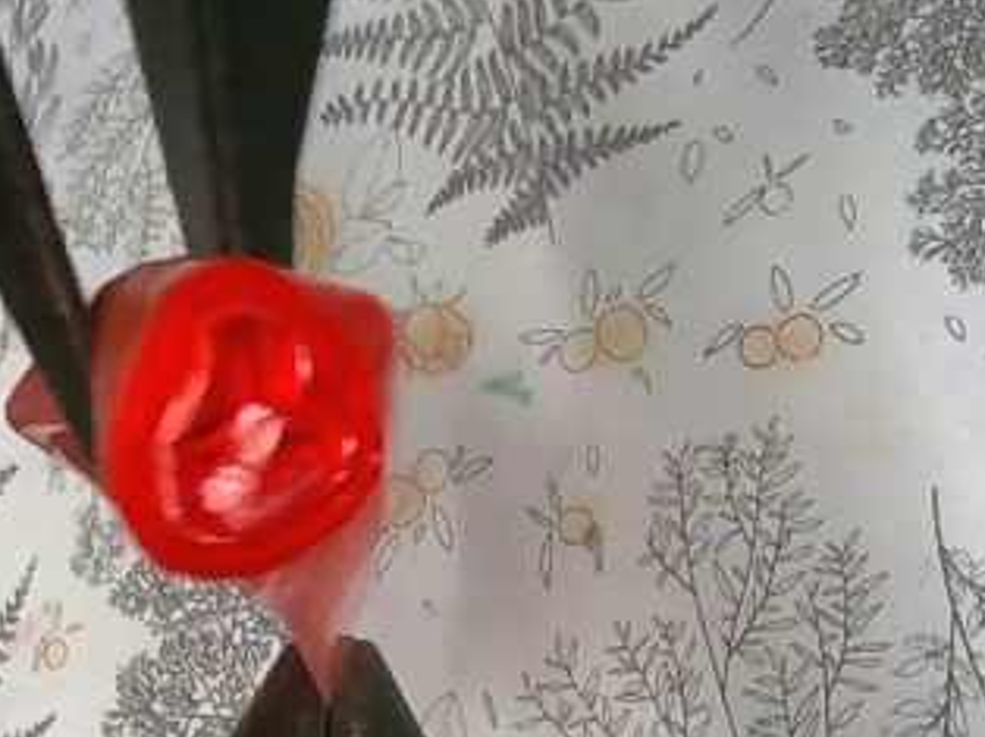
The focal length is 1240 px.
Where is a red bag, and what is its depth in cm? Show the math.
Position in the image: (239, 371)
Edges: (156, 559), (360, 292)
Span in the image = sqrt((360 - 156)^2 + (559 - 292)^2) = 336 px
True span ≈ 3.2 cm
Depth = focal length * true span / span in the image = 1240 * 3.2 / 336 = 11.8 cm
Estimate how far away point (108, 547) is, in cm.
31.8
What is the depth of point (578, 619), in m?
0.255
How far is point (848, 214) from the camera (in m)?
0.248
